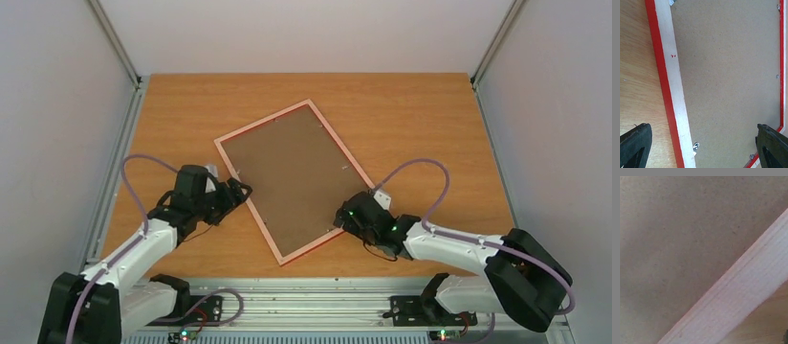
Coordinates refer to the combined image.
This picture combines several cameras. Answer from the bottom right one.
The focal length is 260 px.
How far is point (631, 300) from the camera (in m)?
0.129
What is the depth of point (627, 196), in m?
0.128
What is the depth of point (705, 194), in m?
0.113
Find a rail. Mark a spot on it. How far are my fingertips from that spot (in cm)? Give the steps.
Where the fingertips would meet: at (669, 336), depth ≈ 9.5 cm
Rail: at (767, 265), depth ≈ 9.3 cm
Forward = object depth - fingertip depth = 9.3 - 9.5 = -0.2 cm
Right of the fingertips ≈ 3.5 cm
Down from the fingertips ≈ -2.6 cm
Total distance = sqrt(forward^2 + right^2 + down^2) = sqrt((-0.2)^2 + 3.5^2 + (-2.6)^2) = 4.4 cm
